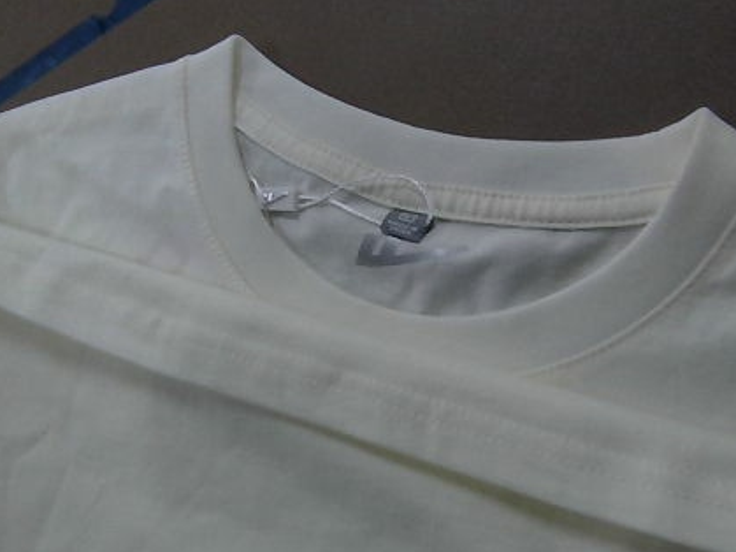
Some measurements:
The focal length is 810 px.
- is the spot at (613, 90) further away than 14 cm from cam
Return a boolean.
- true
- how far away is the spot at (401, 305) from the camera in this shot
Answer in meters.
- It's roughly 0.270 m from the lens.
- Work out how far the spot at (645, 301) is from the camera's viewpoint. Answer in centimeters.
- Around 24.2 cm.
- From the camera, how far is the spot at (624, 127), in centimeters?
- Roughly 25.1 cm.
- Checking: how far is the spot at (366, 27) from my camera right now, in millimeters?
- It's about 288 mm away.
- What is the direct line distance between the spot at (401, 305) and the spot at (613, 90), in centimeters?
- approx 9.6 cm
